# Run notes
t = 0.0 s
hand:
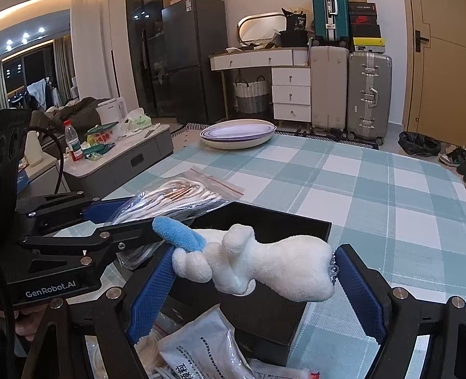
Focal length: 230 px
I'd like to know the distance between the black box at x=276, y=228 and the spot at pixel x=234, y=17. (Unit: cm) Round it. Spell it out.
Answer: two hundred sixty-two centimetres
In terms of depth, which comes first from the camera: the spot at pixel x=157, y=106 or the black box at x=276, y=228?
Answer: the black box at x=276, y=228
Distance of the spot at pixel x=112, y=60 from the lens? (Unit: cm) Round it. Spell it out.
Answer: two hundred sixty-five centimetres
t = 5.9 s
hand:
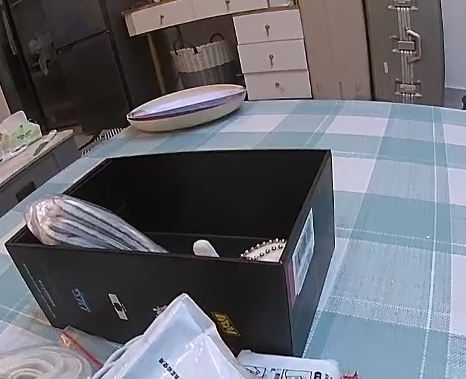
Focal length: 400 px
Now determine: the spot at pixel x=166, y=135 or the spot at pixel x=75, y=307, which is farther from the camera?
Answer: the spot at pixel x=166, y=135
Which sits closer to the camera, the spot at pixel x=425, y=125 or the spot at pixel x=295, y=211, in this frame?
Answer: the spot at pixel x=295, y=211
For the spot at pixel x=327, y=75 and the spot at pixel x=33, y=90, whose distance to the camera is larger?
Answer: the spot at pixel x=33, y=90
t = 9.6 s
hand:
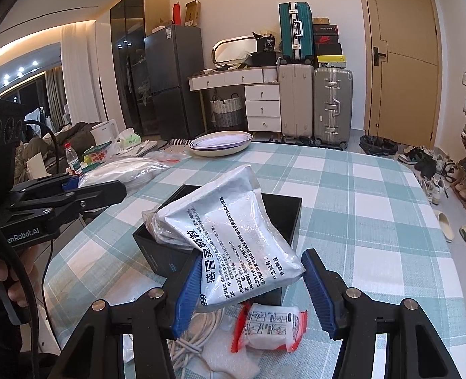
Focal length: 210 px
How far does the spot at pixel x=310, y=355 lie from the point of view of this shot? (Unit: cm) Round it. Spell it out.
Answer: fourteen centimetres
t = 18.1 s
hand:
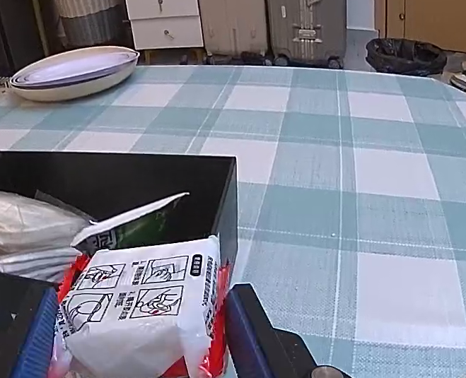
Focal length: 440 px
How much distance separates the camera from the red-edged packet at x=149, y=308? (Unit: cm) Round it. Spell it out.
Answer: eleven centimetres
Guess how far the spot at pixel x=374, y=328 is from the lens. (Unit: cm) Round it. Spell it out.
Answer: twenty-four centimetres
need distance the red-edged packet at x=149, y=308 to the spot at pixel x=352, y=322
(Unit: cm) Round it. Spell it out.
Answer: seventeen centimetres
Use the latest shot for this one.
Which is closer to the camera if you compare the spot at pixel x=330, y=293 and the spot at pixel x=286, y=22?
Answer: the spot at pixel x=330, y=293
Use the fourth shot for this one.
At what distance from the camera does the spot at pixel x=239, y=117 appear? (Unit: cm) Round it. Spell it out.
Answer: forty-nine centimetres
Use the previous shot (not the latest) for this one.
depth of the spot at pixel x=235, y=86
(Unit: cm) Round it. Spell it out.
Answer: two hundred twenty-one centimetres
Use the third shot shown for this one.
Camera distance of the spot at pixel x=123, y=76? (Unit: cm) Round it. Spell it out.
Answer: two hundred thirty-seven centimetres
